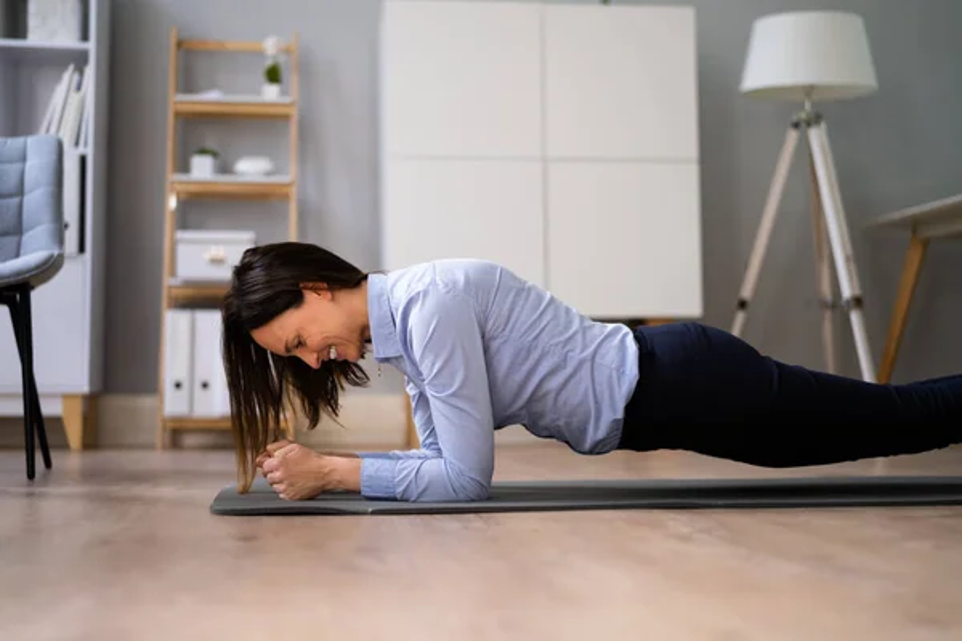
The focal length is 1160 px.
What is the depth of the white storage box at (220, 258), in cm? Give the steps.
Opposite edges: (175, 244), (255, 244)
Actual size ≈ 31.0 cm
Size in the image = 255 − 175 = 80 px
Depth = focal length × actual size / size in the image = 1160 × 31.0 / 80 = 449.5 cm
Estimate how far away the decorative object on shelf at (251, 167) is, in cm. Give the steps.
Opposite edges: (232, 166), (274, 166)
Actual size ≈ 16.2 cm
Size in the image = 274 − 232 = 42 px
Depth = focal length × actual size / size in the image = 1160 × 16.2 / 42 = 447.4 cm
